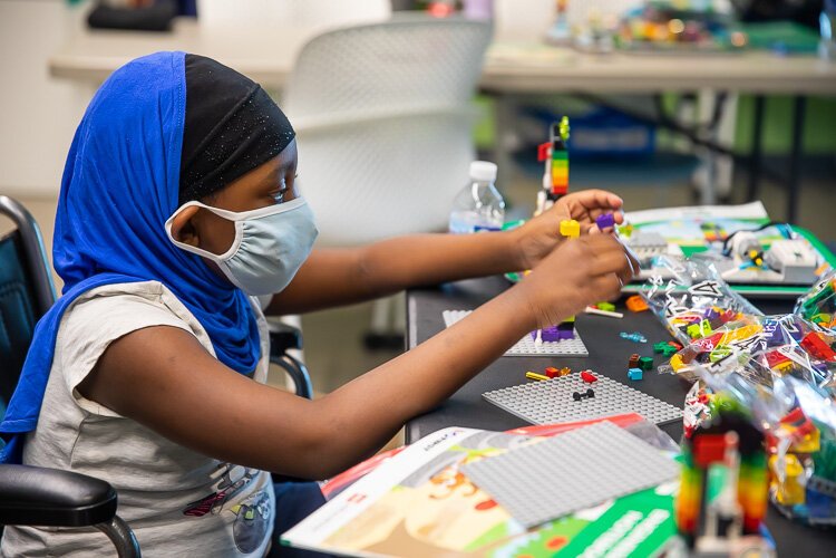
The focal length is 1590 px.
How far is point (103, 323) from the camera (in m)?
1.240
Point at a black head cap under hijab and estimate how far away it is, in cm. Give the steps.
Pixel: (225, 127)
Edges: (215, 191), (234, 70)
Size in pixels = sqrt((234 - 215)^2 + (191 - 70)^2) = 122 px
True size: about 10.0 cm
Depth = focal length * true size / size in pixels = 1590 * 10.0 / 122 = 130.3 cm
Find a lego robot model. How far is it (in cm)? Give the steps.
Pixel: (554, 166)
Edges: (547, 209), (561, 118)
Size in pixels = sqrt((561 - 547)^2 + (209 - 118)^2) = 92 px
True size: about 8.6 cm
Depth = focal length * true size / size in pixels = 1590 * 8.6 / 92 = 148.6 cm
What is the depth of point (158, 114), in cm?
127.7
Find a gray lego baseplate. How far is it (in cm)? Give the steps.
Pixel: (571, 472)
Edges: (477, 486), (671, 459)
Size in pixels = sqrt((671 - 477)^2 + (486 - 459)^2) = 196 px
True size: about 13.9 cm
Depth = focal length * true size / size in pixels = 1590 * 13.9 / 196 = 112.8 cm
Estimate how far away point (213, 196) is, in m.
1.308
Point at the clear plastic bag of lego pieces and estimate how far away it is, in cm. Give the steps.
Pixel: (692, 298)
Edges: (648, 280), (761, 315)
Size in pixels = sqrt((761 - 648)^2 + (315 - 280)^2) = 118 px
True size: about 10.7 cm
Depth = focal length * true size / size in pixels = 1590 * 10.7 / 118 = 144.2 cm
